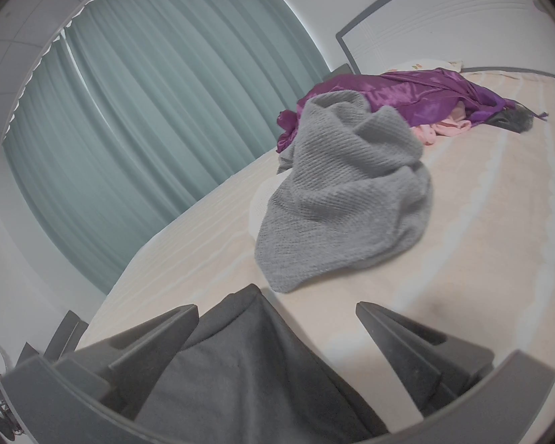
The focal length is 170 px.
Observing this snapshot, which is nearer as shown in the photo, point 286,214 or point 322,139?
point 322,139

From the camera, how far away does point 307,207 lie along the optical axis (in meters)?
0.134

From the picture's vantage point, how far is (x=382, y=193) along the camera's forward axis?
9.4 centimetres

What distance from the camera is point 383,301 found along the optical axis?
0.315 ft

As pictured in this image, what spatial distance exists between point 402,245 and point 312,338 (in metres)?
0.088

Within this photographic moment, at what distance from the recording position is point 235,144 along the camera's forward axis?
1.263 metres

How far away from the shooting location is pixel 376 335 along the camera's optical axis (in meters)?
0.070

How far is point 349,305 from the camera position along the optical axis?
108mm

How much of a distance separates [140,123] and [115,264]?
1.549m

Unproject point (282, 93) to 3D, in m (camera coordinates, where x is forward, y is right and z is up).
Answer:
(1.178, 0.041, 1.014)

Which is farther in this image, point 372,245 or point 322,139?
point 322,139

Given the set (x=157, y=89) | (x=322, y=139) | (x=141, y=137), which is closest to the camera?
(x=322, y=139)

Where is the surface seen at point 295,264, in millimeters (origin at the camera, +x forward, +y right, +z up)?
(128, 13, -32)

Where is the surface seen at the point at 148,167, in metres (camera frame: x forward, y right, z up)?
(1.165, -1.051, 0.441)

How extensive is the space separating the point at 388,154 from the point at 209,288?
0.246 m

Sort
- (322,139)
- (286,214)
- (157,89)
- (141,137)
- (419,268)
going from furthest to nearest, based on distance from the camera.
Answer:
(141,137) > (157,89) > (286,214) > (322,139) > (419,268)

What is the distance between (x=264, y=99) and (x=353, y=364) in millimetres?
1500

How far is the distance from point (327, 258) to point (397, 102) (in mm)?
255

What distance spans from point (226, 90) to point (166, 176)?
818mm

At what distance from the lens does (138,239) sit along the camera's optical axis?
1.407 meters

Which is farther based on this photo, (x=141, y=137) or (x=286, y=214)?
(x=141, y=137)

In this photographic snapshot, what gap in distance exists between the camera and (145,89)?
35.14 inches

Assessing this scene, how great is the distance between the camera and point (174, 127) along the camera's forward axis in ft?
3.578
